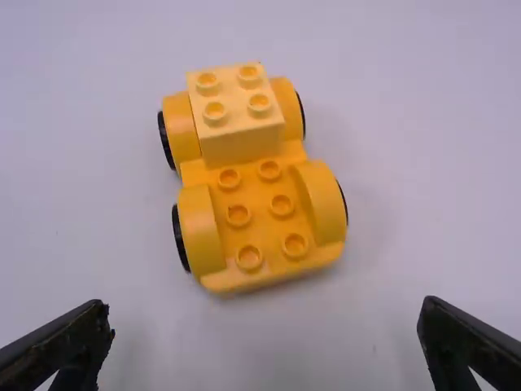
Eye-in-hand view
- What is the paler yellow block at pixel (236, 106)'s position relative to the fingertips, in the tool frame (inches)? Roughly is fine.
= left: 0 / up: 2 / forward: 2
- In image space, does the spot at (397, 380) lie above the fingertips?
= no
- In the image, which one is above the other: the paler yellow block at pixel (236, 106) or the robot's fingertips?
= the paler yellow block at pixel (236, 106)
